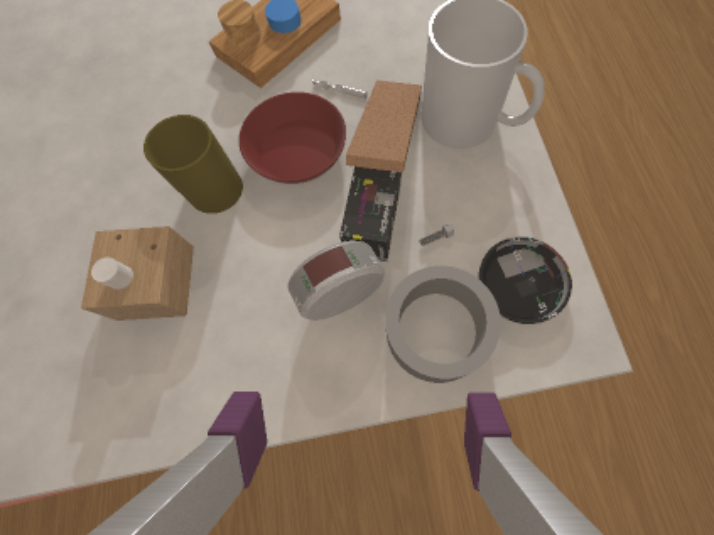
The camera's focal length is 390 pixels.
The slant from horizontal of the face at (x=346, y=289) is 89 deg.
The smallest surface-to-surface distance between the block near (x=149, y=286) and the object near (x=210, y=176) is 4.0cm.
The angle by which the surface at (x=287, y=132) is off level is 1 deg.
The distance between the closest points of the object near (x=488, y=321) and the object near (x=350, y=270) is 1.6cm.
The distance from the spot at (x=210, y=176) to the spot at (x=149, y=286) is 11.8cm.
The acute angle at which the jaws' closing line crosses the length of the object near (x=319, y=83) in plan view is 18 deg.
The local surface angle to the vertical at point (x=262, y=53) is 88 deg.
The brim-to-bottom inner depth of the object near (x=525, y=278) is 1.4cm.
